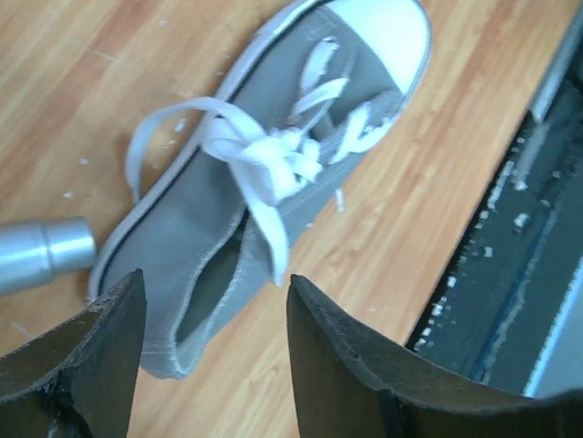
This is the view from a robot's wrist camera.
Q1. need to line the fingers up with the shoe at [304, 107], which way, left or right?
A) left
B) right
A1. B

Q2. Project the fingertip-to-shoe at [304, 107] vector onto the approach axis: how long is it?
A) 5.9 centimeters
B) 22.5 centimeters
C) 11.5 centimeters
A2. C

